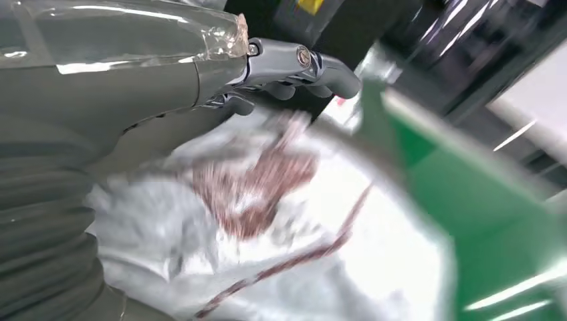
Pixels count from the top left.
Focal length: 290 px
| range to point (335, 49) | 25.6 cm |
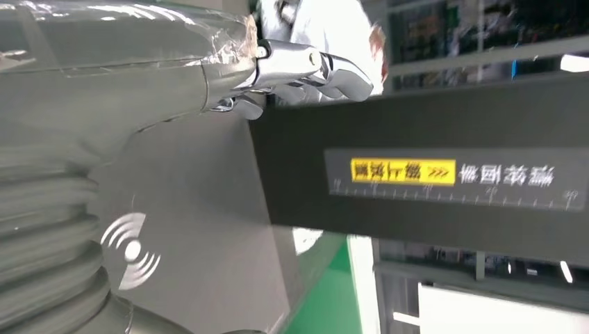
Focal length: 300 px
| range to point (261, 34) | 34.8 cm |
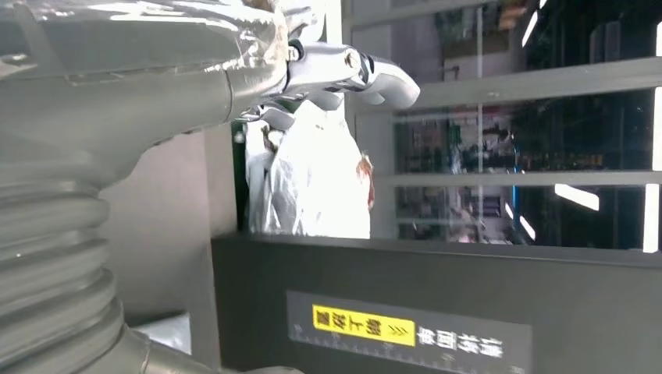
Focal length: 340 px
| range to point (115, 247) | 23.6 cm |
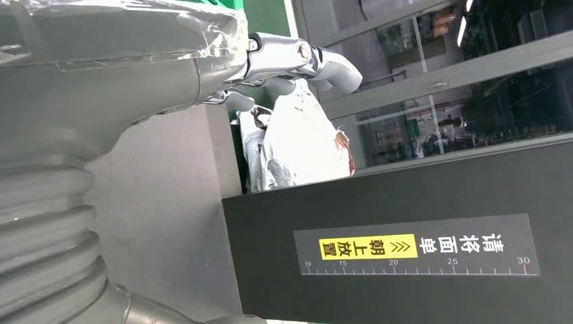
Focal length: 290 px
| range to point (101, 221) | 20.9 cm |
